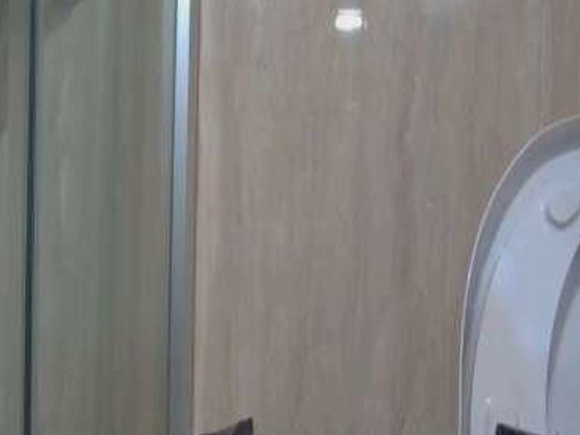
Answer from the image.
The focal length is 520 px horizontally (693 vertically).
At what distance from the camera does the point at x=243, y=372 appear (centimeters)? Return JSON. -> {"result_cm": 93.1}
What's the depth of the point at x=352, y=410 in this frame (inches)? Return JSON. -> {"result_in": 35.1}
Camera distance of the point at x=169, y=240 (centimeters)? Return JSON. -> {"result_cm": 90.0}
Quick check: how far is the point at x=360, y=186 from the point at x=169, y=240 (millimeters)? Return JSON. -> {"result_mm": 342}
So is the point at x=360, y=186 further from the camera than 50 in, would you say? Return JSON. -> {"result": false}
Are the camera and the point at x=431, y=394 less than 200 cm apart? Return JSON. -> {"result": true}
